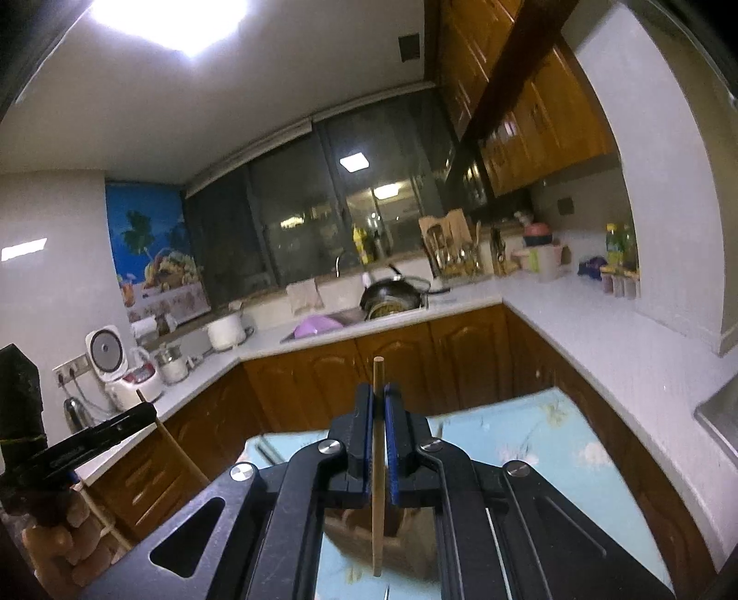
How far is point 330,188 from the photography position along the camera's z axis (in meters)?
1.858

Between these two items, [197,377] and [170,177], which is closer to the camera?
[197,377]

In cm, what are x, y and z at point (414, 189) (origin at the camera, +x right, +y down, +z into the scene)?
(26.9, -85.9, 176.6)

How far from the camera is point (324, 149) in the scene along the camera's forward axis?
1.780 meters

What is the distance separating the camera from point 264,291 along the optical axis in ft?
6.816

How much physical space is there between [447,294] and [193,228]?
2171 mm

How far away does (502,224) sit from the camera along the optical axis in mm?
1678

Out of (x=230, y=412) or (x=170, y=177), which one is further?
(x=170, y=177)

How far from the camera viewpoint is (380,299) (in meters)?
1.386

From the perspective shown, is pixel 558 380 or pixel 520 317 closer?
pixel 558 380

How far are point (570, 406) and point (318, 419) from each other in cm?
134.3

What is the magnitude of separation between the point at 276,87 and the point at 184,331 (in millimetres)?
1710

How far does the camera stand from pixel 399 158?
172.9 cm

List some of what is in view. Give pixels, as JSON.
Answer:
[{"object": "rice cooker", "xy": [111, 356]}]

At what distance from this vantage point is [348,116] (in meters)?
1.686

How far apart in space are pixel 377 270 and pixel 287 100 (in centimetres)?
130.9

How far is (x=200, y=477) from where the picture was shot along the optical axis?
6.99 inches

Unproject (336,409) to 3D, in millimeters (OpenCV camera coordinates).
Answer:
(-204, 498, 1480)
